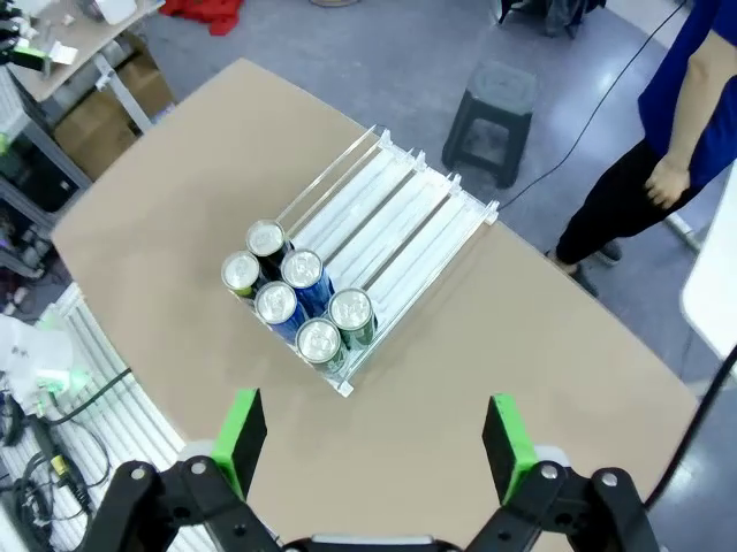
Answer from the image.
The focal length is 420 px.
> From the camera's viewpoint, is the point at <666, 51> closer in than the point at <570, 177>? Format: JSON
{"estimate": false}
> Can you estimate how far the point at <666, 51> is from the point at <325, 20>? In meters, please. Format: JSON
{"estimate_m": 2.33}
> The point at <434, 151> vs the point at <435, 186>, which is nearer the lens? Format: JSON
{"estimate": "point at <435, 186>"}
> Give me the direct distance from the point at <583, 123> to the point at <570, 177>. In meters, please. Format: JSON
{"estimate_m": 0.37}
